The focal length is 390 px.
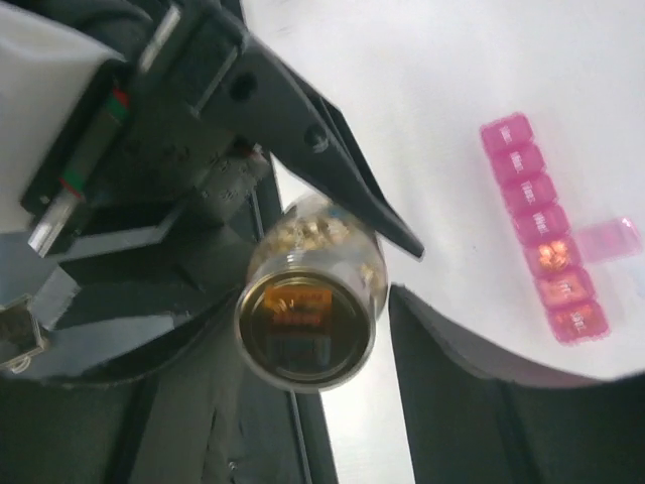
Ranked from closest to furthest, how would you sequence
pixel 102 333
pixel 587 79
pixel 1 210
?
pixel 1 210 → pixel 587 79 → pixel 102 333

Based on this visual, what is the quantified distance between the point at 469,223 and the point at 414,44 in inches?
7.55

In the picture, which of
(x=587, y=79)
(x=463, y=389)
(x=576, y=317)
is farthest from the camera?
(x=587, y=79)

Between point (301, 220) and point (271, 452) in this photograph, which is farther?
point (271, 452)

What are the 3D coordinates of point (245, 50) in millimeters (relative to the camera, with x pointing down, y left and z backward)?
(-47, 19, -94)

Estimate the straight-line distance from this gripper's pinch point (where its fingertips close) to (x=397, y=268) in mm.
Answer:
252

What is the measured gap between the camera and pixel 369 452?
387 millimetres

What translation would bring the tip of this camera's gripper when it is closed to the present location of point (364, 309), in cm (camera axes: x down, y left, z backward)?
(0.1, -1.3, 3.2)

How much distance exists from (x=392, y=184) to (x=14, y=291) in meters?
0.546

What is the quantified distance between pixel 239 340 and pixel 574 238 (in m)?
0.333

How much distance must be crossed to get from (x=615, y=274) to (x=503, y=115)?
171 mm

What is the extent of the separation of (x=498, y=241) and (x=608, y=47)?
194 millimetres

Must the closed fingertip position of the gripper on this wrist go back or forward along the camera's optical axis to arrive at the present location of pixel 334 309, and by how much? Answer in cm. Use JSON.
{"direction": "back", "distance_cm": 3.1}

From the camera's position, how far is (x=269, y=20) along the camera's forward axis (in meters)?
0.458

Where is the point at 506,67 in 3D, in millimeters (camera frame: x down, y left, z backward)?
(-171, -173, -370)

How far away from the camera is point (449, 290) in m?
0.373

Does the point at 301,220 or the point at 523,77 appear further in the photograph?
the point at 523,77

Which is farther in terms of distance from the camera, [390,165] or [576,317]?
[390,165]

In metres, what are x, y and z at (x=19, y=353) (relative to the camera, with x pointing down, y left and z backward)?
(0.142, 0.407, -0.521)

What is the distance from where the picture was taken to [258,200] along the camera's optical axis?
1.461 feet

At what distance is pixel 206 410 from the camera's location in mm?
94

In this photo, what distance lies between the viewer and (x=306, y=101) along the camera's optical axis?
4.50 inches

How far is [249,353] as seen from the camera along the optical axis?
12.2cm

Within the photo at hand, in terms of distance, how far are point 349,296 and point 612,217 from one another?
328mm

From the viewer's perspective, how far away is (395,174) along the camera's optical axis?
397 millimetres

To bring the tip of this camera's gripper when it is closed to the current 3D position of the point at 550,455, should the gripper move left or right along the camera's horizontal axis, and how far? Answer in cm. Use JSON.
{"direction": "right", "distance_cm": 3.2}

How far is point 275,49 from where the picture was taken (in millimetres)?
454
